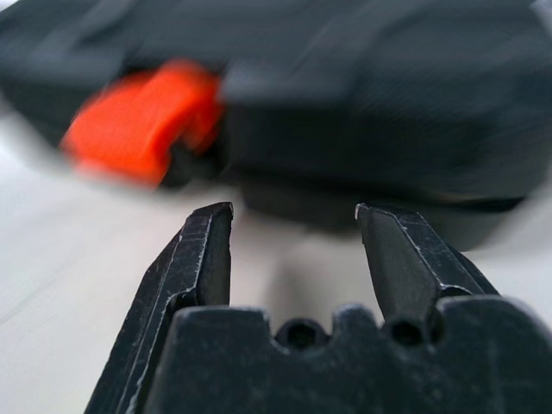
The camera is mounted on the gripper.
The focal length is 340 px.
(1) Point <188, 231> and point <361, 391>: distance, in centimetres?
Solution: roughly 4.7 cm
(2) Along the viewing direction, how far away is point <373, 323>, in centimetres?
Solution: roughly 5.8 cm
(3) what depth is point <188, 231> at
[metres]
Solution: roughly 0.076 m
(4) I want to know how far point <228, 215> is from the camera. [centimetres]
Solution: roughly 9.6 cm
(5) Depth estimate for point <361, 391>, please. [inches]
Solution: roughly 1.9 in
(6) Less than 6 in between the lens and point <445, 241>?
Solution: yes
